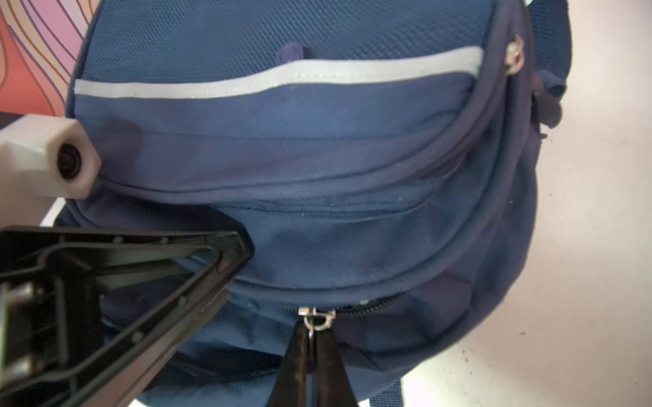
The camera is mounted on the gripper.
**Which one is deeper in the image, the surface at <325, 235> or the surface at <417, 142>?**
The surface at <325, 235>.

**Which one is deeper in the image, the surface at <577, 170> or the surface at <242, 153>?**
The surface at <577, 170>.

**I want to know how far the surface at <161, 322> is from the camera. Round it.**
8 cm.

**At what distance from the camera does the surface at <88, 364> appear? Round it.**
6 cm.

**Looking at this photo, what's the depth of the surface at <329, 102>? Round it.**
8 cm.

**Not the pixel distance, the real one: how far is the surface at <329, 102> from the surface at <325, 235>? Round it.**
5 cm.

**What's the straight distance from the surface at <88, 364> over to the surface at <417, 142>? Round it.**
11 cm.

